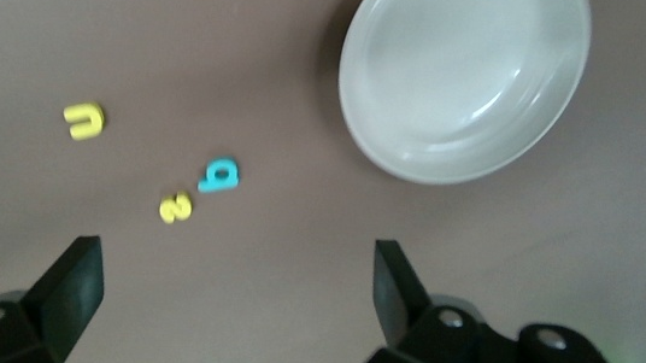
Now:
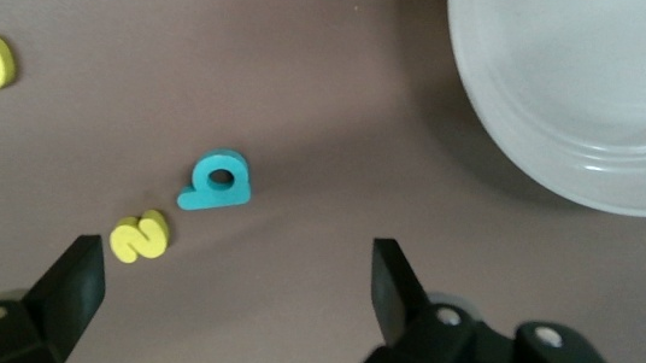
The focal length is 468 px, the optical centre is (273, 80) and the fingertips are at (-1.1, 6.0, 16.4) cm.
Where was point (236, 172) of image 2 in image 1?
[230, 170]
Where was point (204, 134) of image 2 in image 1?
[211, 149]
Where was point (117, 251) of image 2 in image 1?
[163, 215]
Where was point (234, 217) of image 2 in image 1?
[229, 195]
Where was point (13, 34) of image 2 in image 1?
[103, 99]
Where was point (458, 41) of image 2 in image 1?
[342, 101]
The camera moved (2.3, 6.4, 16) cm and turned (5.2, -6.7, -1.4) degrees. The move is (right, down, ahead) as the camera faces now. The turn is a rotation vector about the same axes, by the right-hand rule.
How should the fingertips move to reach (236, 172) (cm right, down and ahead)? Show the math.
Same point in image 1: (230, 170)
Lens distortion: small
Corrected for the turn = (230, 170) rotated by (-5.2, 6.7, 1.4) degrees = (282, 214)
Shift in x = 282 - 236 = 46 px
Pixels from centre = 282 - 273 = 9 px
Depth = (focal length * move right - pixels from centre * move ahead) / shift = (468 * 2.3 - 9 * 16) / 46 = (1076.4 - 144) / 46 = 932.4 / 46 = 20.3 cm
Right of the camera = (x - centre x) * depth / focal length = (236 - 273) * 20.3 / 468 = -1.6 cm
Down from the camera = (y - centre y) * depth / focal length = (172 - 80) * 20.3 / 468 = 4.0 cm
From the fingertips = (right, down, depth) - fingertips = (-1.6, 4.0, 20.3) - (-1.1, 6.0, 16.4) = (-0.5, -2.0, 3.9) cm
If I closed now, would that point be between the fingertips? no
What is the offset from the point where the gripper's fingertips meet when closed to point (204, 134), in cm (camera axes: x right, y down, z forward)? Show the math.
Same point in image 1: (211, 149)
Lens distortion: small
Corrected for the turn = (211, 149) rotated by (-5.2, 6.7, 1.4) degrees = (263, 191)
Shift in x = 263 - 204 = 59 px
Pixels from centre = 263 - 273 = -10 px
Depth = (focal length * move right - pixels from centre * move ahead) / shift = (468 * 2.3 - (-10) * 16) / 59 = (1076.4 - (-160)) / 59 = 1236.4 / 59 = 21.0 cm
Right of the camera = (x - centre x) * depth / focal length = (204 - 273) * 21.0 / 468 = -3.1 cm
Down from the camera = (y - centre y) * depth / focal length = (134 - 80) * 21.0 / 468 = 2.4 cm
From the fingertips = (right, down, depth) - fingertips = (-3.1, 2.4, 21.0) - (-1.1, 6.0, 16.4) = (-2.0, -3.6, 4.6) cm
If I closed now, would that point be between the fingertips? no
